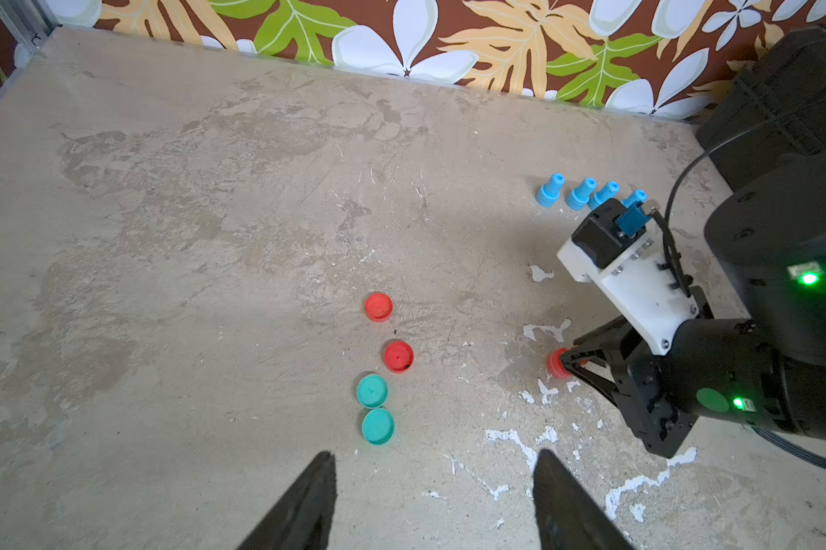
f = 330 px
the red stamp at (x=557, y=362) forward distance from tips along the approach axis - 0.186 m
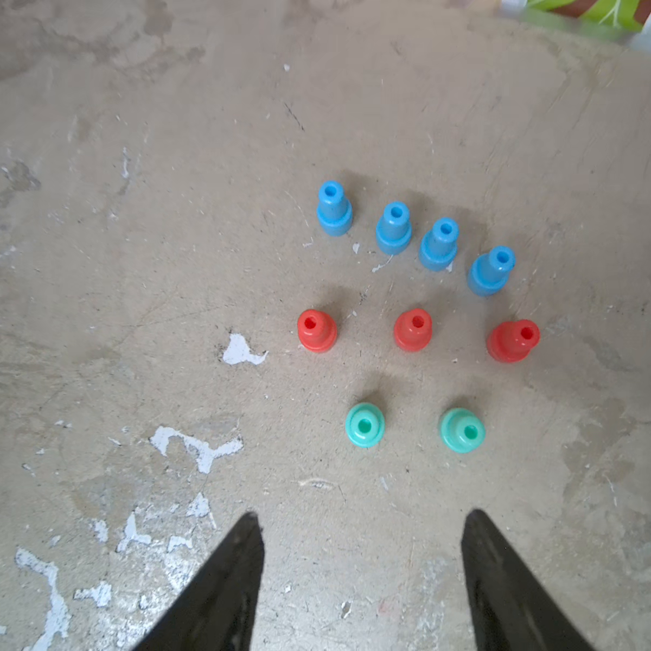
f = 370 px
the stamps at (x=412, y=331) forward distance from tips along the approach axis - 0.139 m
